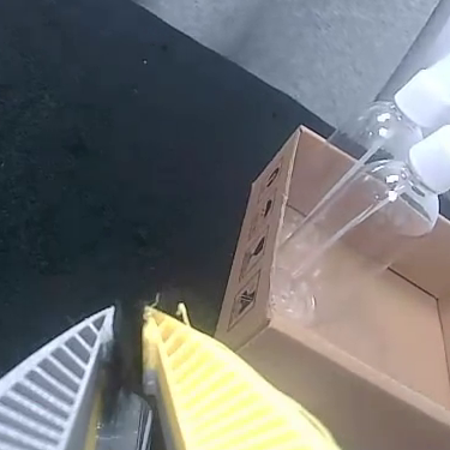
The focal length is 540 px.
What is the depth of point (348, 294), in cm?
33.2
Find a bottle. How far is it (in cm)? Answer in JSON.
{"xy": [372, 219], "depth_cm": 24.4}
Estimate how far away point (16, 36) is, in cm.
35.1
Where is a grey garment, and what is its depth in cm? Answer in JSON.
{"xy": [322, 22], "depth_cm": 56.0}
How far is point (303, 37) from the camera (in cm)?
57.2
